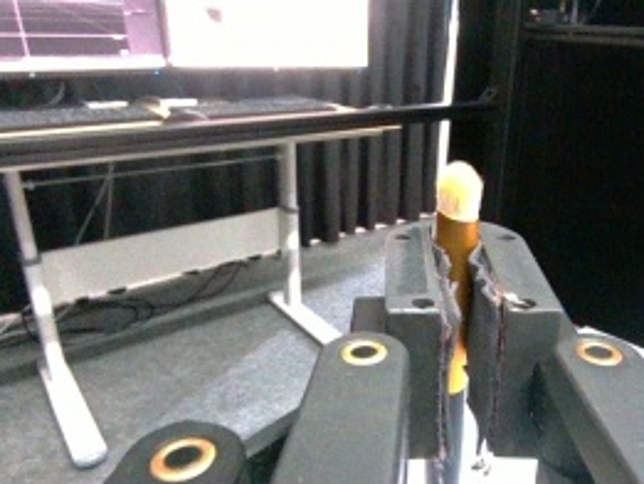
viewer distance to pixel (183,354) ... 1.77 metres
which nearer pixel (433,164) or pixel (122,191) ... pixel (122,191)
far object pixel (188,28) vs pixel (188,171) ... pixel (188,171)
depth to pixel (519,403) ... 0.08 metres
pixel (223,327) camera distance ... 1.92 metres
